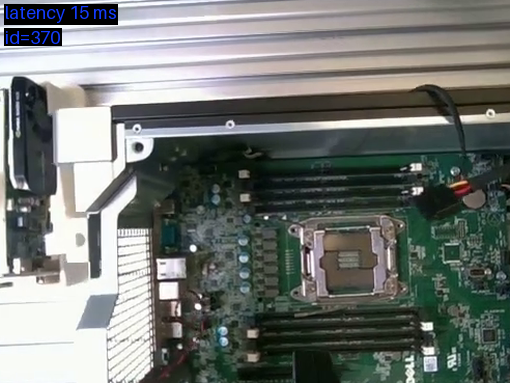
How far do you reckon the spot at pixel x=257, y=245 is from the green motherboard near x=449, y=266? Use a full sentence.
Going straight from the spot at pixel x=257, y=245 to the green motherboard near x=449, y=266 covers 6.8 inches.
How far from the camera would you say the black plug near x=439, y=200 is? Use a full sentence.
Judging by eye, the black plug near x=439, y=200 is 8.8 inches from the camera.
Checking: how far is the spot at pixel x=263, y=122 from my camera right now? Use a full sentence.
The estimated depth of the spot at pixel x=263, y=122 from the camera is 8.7 inches.
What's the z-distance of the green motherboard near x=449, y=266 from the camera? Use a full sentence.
In camera coordinates, the green motherboard near x=449, y=266 has a depth of 13.7 inches.
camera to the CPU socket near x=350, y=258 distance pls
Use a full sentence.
The CPU socket near x=350, y=258 sits 13.9 inches from the camera.
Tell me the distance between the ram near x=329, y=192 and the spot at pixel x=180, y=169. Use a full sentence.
Taking depth into account, the ram near x=329, y=192 and the spot at pixel x=180, y=169 are 5.4 inches apart.
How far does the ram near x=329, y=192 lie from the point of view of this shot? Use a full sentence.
The camera sees the ram near x=329, y=192 at a depth of 14.2 inches.
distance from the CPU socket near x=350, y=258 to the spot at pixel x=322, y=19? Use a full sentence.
The CPU socket near x=350, y=258 and the spot at pixel x=322, y=19 are 9.0 inches apart.
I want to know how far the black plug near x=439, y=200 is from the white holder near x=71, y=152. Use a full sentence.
The distance from the black plug near x=439, y=200 to the white holder near x=71, y=152 is 8.0 inches.
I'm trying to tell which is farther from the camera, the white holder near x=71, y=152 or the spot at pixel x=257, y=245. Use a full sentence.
Between the white holder near x=71, y=152 and the spot at pixel x=257, y=245, the more distant from the lens is the spot at pixel x=257, y=245.
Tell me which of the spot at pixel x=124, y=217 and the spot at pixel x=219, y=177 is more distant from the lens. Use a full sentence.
Comparing the spot at pixel x=219, y=177 and the spot at pixel x=124, y=217, the more distant object is the spot at pixel x=219, y=177.
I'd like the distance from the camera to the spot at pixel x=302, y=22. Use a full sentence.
The depth of the spot at pixel x=302, y=22 is 15.6 inches.
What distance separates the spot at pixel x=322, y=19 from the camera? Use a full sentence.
The spot at pixel x=322, y=19 has a depth from the camera of 15.5 inches.
